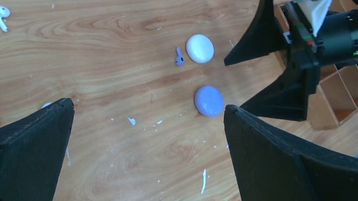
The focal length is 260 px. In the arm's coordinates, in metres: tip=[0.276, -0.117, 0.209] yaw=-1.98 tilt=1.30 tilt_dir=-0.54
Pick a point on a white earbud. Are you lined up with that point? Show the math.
White earbud: at (0, 18)
Spot straight below the gripper: (79, 145)
Offset right in the picture ~ -0.116 m
Offset up in the picture ~ 0.142 m
Picture right, in the arm's axes = (cos(yaw), sin(yaw)) = (cos(-1.98), sin(-1.98)) = (-0.398, -0.917)
Picture up, in the arm's axes = (-sin(yaw), cos(yaw)) = (0.917, -0.398)
Move = offset right * picture right + offset up * picture up = -0.116 * (-0.398, -0.917) + 0.142 * (0.917, -0.398) = (0.176, 0.050) m
Target = tip + move = (0.276, -0.117) + (0.176, 0.050) = (0.452, -0.067) m
Length of the move = sqrt(0.176**2 + 0.050**2) = 0.183 m
Lined up (within 0.02 m)? 0.183 >= 0.02, so no
